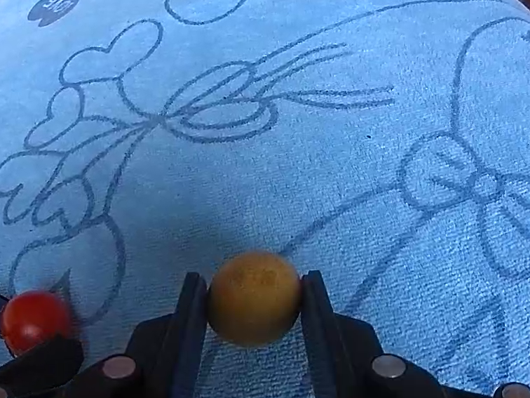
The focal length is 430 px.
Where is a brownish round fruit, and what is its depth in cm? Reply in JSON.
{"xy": [255, 289], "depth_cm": 10.9}
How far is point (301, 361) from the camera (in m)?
0.124
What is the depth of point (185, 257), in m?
0.159
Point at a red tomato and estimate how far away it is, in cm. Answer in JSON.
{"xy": [33, 318], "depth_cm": 13.2}
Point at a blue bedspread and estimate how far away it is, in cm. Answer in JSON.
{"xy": [290, 71], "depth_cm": 22.3}
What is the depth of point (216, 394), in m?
0.122
